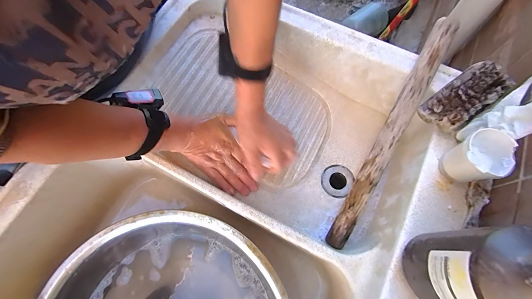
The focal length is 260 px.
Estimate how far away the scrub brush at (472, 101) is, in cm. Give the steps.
Edge pixels: (428, 123), (501, 66)
True span across the line of sight ≈ 14.1 cm
Span in the image = √((501 - 428)² + (123 - 66)²) = 93 px
Distance = focal length × true span / span in the image = 260 × 14.1 / 93 = 39.4 cm
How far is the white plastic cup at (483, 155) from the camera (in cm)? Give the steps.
Edge pixels: (440, 159), (515, 151)
True span across the line of sight ≈ 10.0 cm
Span in the image = √((515 - 440)² + (159 - 151)²) = 75 px
Distance = focal length × true span / span in the image = 260 × 10.0 / 75 = 34.7 cm
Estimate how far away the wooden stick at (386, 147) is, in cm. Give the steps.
Edge pixels: (449, 20), (332, 246)
True span across the line of sight ≈ 41.7 cm
Span in the image = √((449 - 332)² + (246 - 20)²) = 254 px
Distance = focal length × true span / span in the image = 260 × 41.7 / 254 = 42.7 cm
